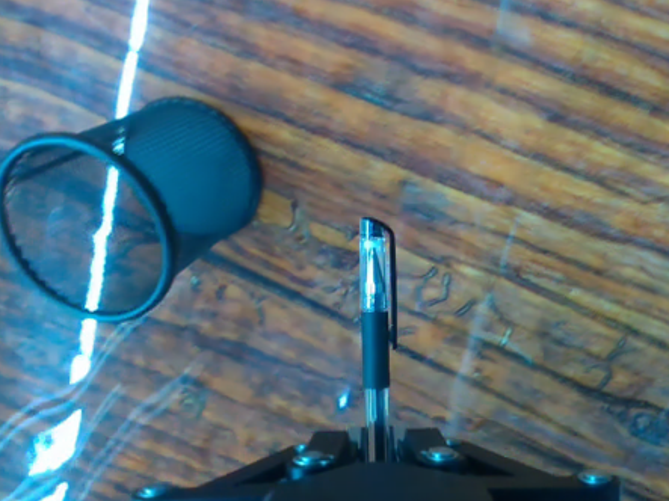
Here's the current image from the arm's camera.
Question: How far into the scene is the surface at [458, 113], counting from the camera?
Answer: ~330 mm.

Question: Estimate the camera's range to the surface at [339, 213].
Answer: ~374 mm.

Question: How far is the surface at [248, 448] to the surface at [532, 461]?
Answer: ~189 mm.

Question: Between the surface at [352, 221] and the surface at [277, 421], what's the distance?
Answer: ~157 mm.

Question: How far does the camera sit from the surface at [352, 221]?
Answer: ~373 mm.

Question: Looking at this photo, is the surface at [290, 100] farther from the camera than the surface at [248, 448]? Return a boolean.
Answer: False

